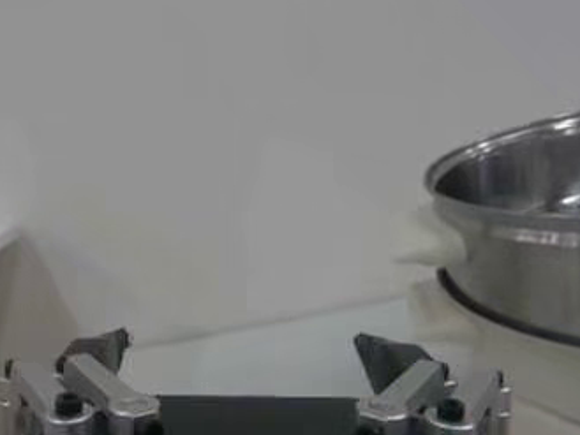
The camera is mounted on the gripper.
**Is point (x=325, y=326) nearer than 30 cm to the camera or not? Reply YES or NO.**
NO

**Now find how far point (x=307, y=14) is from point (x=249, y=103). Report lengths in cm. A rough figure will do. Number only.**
12

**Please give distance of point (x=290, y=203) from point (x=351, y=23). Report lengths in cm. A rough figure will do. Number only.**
23

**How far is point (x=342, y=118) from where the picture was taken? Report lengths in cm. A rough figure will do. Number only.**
71

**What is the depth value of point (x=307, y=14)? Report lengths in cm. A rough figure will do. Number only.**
68

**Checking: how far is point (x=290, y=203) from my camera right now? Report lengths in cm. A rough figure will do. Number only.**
74

